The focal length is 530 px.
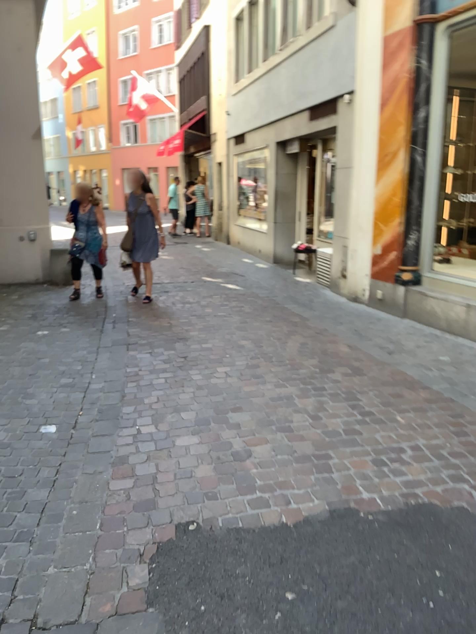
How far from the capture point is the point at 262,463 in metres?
2.73

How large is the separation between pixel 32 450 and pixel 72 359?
163cm

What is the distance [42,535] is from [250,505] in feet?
2.90

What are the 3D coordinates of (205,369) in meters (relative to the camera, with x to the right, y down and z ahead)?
(-0.26, 0.42, 4.18)

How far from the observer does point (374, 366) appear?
169 inches

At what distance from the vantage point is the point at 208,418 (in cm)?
327

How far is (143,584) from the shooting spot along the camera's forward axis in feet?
6.23

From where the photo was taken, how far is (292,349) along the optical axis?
15.3 ft

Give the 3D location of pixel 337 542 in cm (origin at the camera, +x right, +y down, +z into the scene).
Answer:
(39, 90, 211)

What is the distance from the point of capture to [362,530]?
2184mm

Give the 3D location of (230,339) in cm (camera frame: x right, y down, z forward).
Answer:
(-8, 23, 498)

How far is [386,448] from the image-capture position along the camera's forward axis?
290cm

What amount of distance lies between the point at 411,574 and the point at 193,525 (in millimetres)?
875

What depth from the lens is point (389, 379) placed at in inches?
158

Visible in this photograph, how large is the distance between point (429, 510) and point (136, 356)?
2826 millimetres

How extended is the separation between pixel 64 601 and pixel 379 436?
188 cm

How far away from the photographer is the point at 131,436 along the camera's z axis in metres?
3.06

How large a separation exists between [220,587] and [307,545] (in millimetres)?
402
